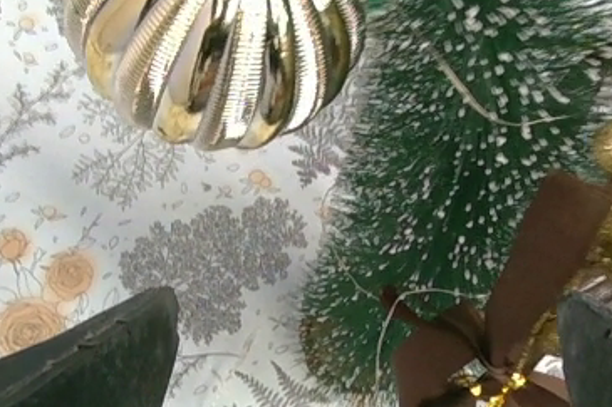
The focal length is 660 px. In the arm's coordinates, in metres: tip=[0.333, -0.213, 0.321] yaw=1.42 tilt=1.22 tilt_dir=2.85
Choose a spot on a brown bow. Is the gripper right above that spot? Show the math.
Brown bow: at (567, 211)
Where the gripper would land: (194, 391)
Gap right in the image ≈ 0.055 m
Gap up in the image ≈ 0.027 m
Image right, in the arm's axes = (cos(yaw), sin(yaw)) = (cos(1.42), sin(1.42)) = (0.150, 0.989)
Image up, in the arm's axes = (-sin(yaw), cos(yaw)) = (-0.989, 0.150)
Move = gap right * image right + gap up * image up = 0.055 * (0.150, 0.989) + 0.027 * (-0.989, 0.150) = (-0.018, 0.058) m
Target = tip + move = (0.333, -0.213) + (-0.018, 0.058) = (0.315, -0.155) m
Distance to move = sqrt((-0.018)^2 + 0.058^2) = 0.061 m
Lined up (within 0.02 m)? 0.061 >= 0.02, so no
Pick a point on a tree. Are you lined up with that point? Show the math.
Tree: at (497, 10)
Where the gripper would land: (194, 391)
Gap right in the image ≈ 0.020 m
Gap up in the image ≈ 0.063 m
Image right, in the arm's axes = (cos(yaw), sin(yaw)) = (cos(1.42), sin(1.42)) = (0.150, 0.989)
Image up, in the arm's axes = (-sin(yaw), cos(yaw)) = (-0.989, 0.150)
Move = gap right * image right + gap up * image up = 0.020 * (0.150, 0.989) + 0.063 * (-0.989, 0.150) = (-0.059, 0.029) m
Target = tip + move = (0.333, -0.213) + (-0.059, 0.029) = (0.274, -0.184) m
Distance to move = sqrt((-0.059)^2 + 0.029^2) = 0.066 m
Lined up (within 0.02 m)? 0.066 >= 0.02, so no
